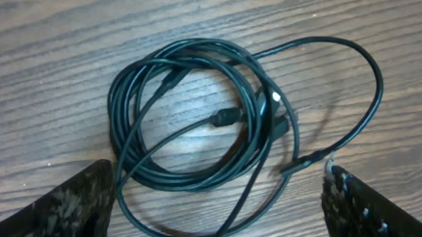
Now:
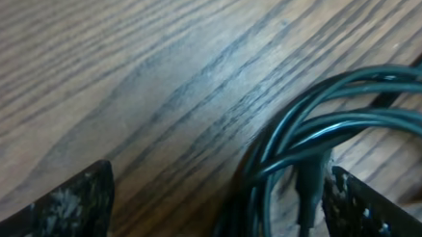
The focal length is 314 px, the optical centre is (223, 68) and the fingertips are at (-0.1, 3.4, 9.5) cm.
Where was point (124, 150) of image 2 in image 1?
[91, 30]
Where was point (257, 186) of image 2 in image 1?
[147, 65]
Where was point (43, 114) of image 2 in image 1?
out of view
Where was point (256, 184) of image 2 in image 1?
[147, 64]
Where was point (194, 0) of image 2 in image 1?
out of view
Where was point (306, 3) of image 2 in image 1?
[215, 2]
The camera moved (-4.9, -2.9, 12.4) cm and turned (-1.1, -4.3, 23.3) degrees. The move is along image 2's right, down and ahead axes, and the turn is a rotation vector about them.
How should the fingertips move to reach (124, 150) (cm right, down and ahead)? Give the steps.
In image 1: (91, 30)
Lens distortion: small
Corrected for the turn = (91, 30) rotated by (1.1, 4.3, -23.3) degrees = (112, 74)
Parallax in y = 74 − 150 = -76 px
Pixels from centre = 74 − 68 = 6 px
Depth = (focal length × move down − pixels from centre × move ahead) / parallax = (314 × (-2.9) − 6 × 12.4) / (-76) = (-910.6 − 74.4) / (-76) = -985 / (-76) = 13.0 cm
Right of the camera = (x − centre x) × depth / focal length = (124 − 223) × 13.0 / 314 = -4.1 cm
Down from the camera = (y − centre y) × depth / focal length = (150 − 68) × 13.0 / 314 = 3.4 cm
From the fingertips = (right, down, depth) − fingertips = (-4.1, 3.4, 13.0) − (-0.1, 3.4, 9.5) = (-4.0, 0.0, 3.5) cm
Would the fingertips close on that exact spot? no
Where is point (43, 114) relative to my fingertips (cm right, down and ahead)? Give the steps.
In image 1: out of view, so can't triangulate
Depth by eye ≈ 12.9 cm
Right of the camera = (x − centre x) × depth / focal length = (43 − 223) × 12.9 / 314 = -7.4 cm
Down from the camera = (y − centre y) × depth / focal length = (114 − 68) × 12.9 / 314 = 1.9 cm
From the fingertips = (right, down, depth) − fingertips = (-7.4, 1.9, 12.9) − (-0.1, 3.4, 9.5) = (-7.3, -1.5, 3.4) cm
Would the fingertips close on that exact spot? no
